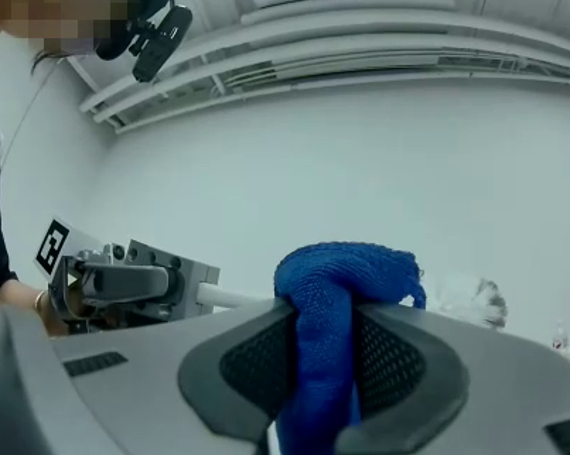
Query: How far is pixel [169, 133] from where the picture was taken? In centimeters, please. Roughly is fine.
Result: 172 cm
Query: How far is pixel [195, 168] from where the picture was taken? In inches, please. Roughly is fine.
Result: 57 in
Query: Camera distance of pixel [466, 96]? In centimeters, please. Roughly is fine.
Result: 100 cm
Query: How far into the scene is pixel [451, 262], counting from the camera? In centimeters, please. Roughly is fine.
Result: 77 cm
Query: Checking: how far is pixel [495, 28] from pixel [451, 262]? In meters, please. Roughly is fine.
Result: 1.54 m
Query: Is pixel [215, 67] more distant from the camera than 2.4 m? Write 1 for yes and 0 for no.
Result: 0
